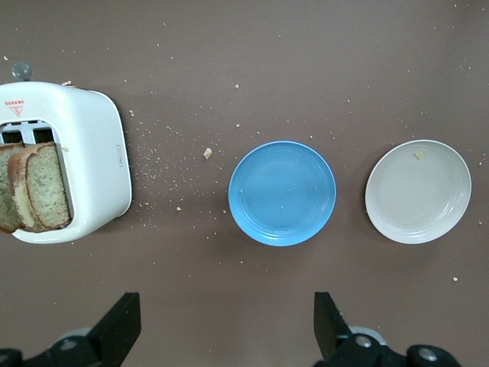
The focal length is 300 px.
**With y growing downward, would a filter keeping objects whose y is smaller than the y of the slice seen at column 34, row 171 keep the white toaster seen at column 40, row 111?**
yes

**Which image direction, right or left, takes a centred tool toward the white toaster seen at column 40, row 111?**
left

